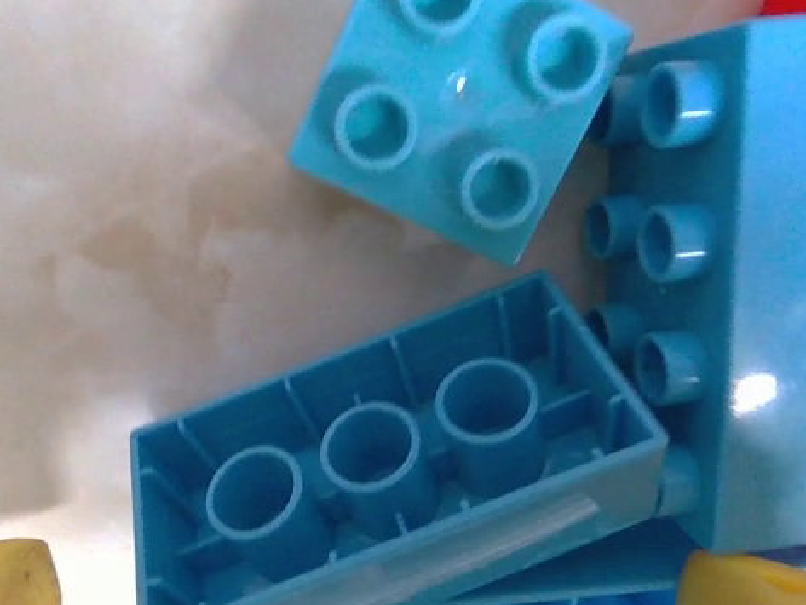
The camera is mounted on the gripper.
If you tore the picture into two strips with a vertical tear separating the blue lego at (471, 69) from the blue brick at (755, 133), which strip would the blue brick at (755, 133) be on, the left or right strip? Right.
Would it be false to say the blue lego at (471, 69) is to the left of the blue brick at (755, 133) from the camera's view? No.
